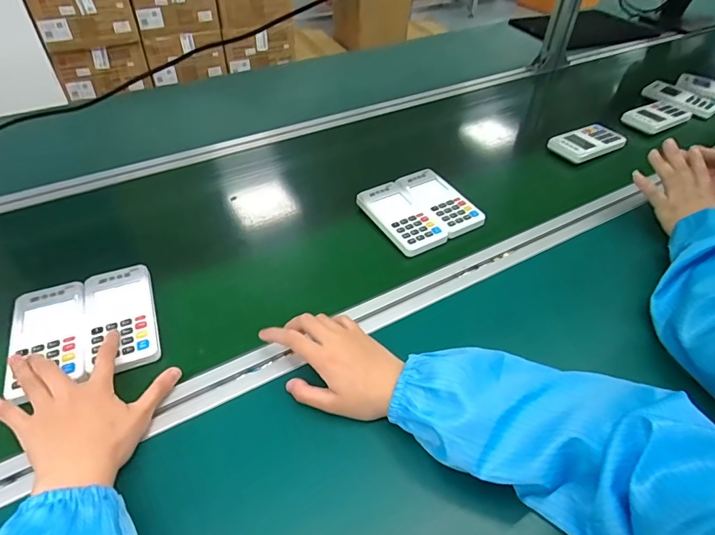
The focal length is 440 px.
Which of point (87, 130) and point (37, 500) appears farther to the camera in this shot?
point (87, 130)

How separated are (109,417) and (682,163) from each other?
2.523 feet

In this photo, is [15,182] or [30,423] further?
[15,182]

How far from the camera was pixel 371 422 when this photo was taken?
0.41 metres

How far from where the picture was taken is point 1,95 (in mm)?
1383

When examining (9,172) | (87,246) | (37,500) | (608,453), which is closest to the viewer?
(37,500)

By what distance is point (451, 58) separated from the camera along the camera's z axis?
1258 mm

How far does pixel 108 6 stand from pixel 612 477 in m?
1.75

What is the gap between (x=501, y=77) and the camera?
1089 millimetres

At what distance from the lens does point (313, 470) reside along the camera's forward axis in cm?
39.3

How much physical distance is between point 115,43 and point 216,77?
1.151 ft

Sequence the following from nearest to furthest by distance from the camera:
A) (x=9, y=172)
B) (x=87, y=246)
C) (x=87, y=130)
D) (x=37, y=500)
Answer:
(x=37, y=500), (x=9, y=172), (x=87, y=130), (x=87, y=246)

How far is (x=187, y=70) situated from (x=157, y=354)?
1.53 m

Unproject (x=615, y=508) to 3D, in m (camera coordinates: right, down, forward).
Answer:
(0.194, 0.181, 0.332)

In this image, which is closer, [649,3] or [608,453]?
[608,453]

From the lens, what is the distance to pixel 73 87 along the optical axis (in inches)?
58.44

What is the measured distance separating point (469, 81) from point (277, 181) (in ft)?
4.52

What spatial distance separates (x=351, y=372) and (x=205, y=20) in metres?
1.59

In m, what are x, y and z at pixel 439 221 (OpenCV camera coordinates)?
(0.114, -0.064, 0.611)

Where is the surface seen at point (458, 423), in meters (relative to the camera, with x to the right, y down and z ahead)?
(0.083, 0.129, 0.363)

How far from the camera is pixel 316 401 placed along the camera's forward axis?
41.8cm

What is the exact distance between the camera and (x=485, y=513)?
365 millimetres

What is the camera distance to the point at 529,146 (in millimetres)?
1182
